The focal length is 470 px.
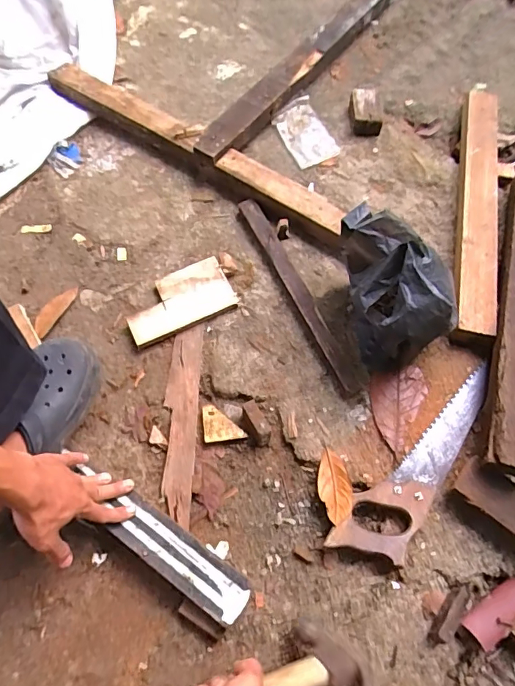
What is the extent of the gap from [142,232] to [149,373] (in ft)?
0.914

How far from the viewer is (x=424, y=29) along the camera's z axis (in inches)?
44.56

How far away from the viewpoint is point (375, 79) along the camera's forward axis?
1.020 meters

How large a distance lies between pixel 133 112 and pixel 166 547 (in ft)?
2.644

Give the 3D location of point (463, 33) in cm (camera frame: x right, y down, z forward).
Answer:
(48.3, -72.5, 110.7)

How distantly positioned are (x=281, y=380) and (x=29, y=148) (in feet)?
2.239

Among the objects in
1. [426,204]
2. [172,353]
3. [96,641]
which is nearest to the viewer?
[96,641]

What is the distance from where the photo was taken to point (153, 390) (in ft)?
2.384

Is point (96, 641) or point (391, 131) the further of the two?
point (391, 131)

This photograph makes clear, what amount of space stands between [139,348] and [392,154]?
0.619 m

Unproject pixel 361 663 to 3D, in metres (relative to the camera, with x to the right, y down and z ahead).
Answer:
(0.108, 0.333, 0.491)

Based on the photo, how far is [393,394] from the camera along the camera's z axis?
70.2 cm

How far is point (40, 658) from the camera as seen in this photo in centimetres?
57.2

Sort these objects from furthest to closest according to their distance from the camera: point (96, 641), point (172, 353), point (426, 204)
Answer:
point (426, 204) → point (172, 353) → point (96, 641)

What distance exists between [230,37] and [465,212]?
779mm

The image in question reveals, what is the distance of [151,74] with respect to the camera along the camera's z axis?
1.059 meters

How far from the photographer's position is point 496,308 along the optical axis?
0.719 meters

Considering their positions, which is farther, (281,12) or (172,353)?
(281,12)

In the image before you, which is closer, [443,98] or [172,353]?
[172,353]

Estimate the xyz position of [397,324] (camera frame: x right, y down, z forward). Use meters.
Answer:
(0.175, -0.023, 0.591)

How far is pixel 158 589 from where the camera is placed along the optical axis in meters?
0.607

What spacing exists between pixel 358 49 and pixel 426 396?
33.75 inches

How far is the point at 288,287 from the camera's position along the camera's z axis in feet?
2.574
